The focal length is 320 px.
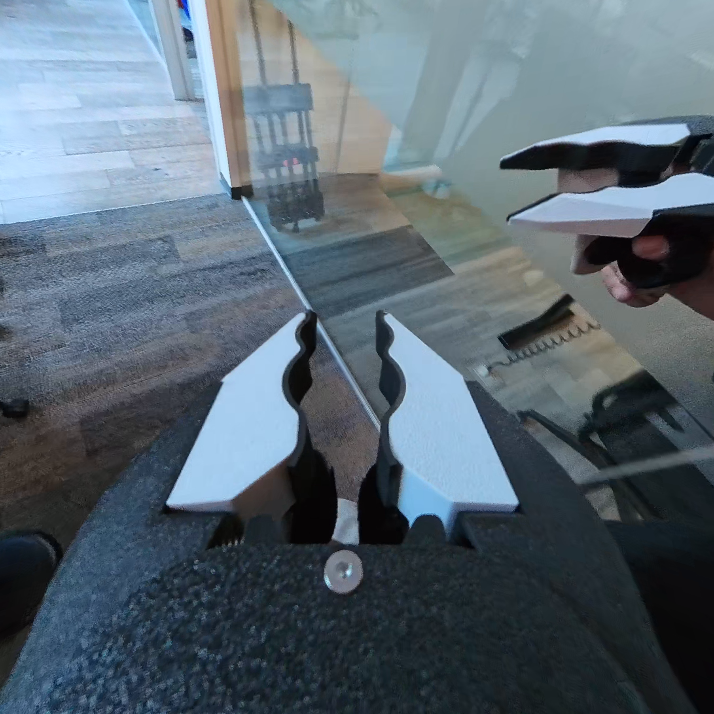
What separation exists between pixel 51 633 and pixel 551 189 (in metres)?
0.593

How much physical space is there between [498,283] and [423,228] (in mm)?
585

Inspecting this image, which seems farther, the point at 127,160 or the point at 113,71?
the point at 113,71

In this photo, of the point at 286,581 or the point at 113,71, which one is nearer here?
the point at 286,581

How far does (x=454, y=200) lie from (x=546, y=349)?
124.0cm

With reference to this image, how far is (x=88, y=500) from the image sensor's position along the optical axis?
0.999 metres

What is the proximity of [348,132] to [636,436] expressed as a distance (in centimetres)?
140.6

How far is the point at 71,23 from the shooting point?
2421 mm

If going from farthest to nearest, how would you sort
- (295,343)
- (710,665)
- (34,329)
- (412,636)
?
1. (34,329)
2. (710,665)
3. (295,343)
4. (412,636)

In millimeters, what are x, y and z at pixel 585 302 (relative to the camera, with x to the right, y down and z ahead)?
(330, -80, 469)

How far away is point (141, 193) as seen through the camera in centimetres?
167.3

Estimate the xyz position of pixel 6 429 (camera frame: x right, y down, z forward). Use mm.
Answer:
(-1172, 239, 1040)

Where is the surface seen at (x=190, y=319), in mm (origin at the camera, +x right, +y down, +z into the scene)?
(-733, -169, 1374)

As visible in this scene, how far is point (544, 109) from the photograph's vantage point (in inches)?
16.85

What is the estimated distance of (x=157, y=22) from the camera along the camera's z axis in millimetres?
1839

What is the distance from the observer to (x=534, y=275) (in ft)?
6.627

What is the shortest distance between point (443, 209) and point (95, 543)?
2447 mm

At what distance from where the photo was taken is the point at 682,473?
34.55 inches

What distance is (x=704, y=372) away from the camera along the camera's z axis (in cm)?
39.6

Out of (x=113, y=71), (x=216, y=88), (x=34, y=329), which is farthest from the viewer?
(x=113, y=71)

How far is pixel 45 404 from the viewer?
1.099 m

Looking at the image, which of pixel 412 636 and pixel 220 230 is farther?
pixel 220 230

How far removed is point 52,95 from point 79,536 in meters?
3.138
